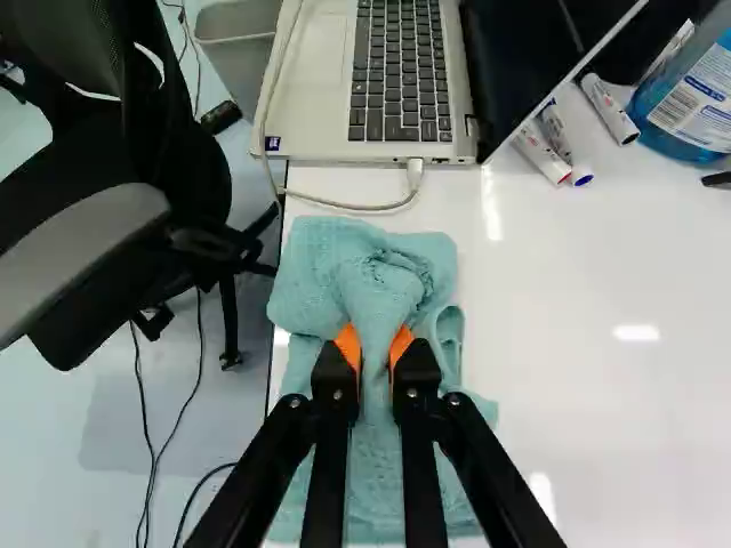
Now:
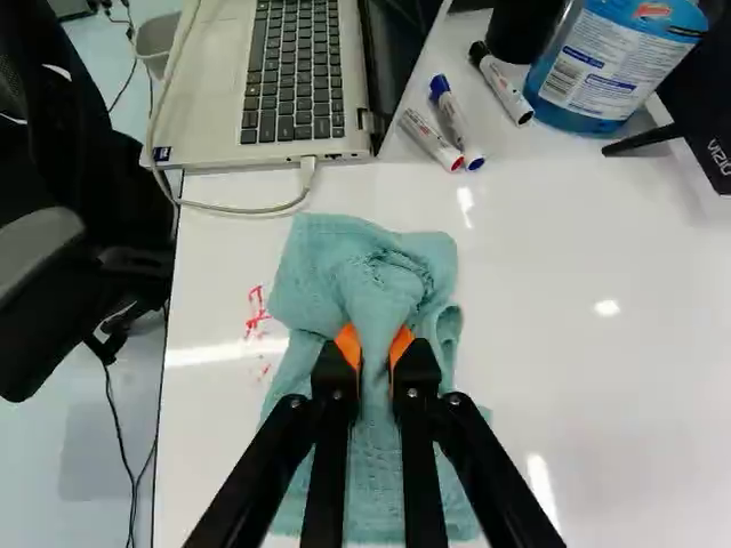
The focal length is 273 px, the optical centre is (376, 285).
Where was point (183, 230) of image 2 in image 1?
[286, 219]
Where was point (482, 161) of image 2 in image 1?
[590, 178]
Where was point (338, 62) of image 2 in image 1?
[443, 66]
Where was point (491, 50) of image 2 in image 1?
[595, 68]
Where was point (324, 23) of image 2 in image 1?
[428, 26]
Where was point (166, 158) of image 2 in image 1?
[275, 148]
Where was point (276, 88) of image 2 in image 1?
[383, 87]
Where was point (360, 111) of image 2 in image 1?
[466, 117]
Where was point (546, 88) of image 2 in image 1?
[657, 113]
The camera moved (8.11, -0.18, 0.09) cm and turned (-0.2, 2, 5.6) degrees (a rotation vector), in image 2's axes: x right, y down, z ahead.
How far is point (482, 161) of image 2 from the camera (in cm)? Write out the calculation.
In image 1: (590, 178)
Lens distortion: small
Without the rotation = (590, 178) rotated by (0.2, -2, -5.6) degrees = (564, 160)
Parallax in x = 564 - 482 = 82 px
Pixels from centre = 564 - 376 = 188 px
Depth = (focal length × move right - pixels from centre × move ahead) / parallax = (273 × 8.11 - 188 × 0.09) / 82 = (2214.03 - 16.92) / 82 = 2197.11 / 82 = 26.8 cm
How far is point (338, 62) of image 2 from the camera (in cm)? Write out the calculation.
In image 1: (443, 66)
Lens distortion: small
Without the rotation = (443, 66) rotated by (0.2, -2, -5.6) degrees = (412, 61)
Parallax in x = 412 - 338 = 74 px
Pixels from centre = 412 - 376 = 36 px
Depth = (focal length × move right - pixels from centre × move ahead) / parallax = (273 × 8.11 - 36 × 0.09) / 74 = (2214.03 - 3.24) / 74 = 2210.79 / 74 = 29.9 cm
